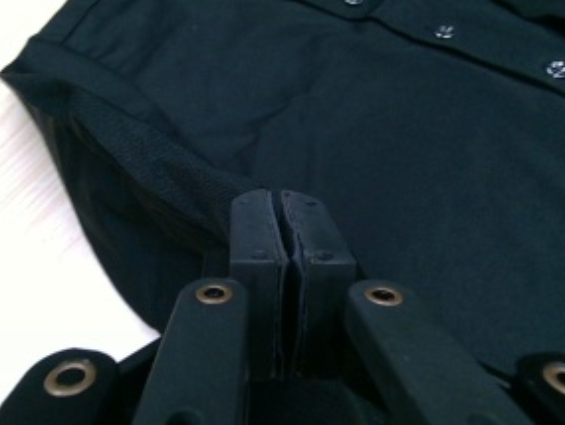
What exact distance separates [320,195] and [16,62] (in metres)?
0.228

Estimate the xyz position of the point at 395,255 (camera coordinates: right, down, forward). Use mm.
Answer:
(53, 20, 210)

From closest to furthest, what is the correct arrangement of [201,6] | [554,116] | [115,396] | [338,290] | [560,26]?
[115,396], [338,290], [554,116], [560,26], [201,6]

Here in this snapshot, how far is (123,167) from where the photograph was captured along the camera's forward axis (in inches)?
8.12

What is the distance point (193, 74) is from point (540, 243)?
0.212 m

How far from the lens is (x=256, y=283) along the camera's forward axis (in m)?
0.085

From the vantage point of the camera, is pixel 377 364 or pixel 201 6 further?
pixel 201 6

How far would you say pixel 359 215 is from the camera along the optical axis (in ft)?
0.726

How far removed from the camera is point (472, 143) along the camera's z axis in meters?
0.235

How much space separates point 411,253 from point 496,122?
0.091 metres

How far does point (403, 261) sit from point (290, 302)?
0.430ft

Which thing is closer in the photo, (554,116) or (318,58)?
(554,116)

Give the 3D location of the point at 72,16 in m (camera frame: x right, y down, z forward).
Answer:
(-0.162, -0.151, 0.314)

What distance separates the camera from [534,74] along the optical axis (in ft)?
0.826

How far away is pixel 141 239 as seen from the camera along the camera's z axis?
213 mm

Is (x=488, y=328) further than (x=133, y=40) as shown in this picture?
No

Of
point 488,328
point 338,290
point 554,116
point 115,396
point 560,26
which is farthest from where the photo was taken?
point 560,26

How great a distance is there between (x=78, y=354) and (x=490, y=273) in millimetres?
187

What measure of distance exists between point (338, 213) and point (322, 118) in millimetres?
61

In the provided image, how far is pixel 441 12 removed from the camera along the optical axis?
28.2 centimetres

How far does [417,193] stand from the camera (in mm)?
225

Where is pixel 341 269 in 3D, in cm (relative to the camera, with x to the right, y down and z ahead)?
(1.1, 1.1, 8.5)

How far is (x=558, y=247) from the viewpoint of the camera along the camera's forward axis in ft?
0.679
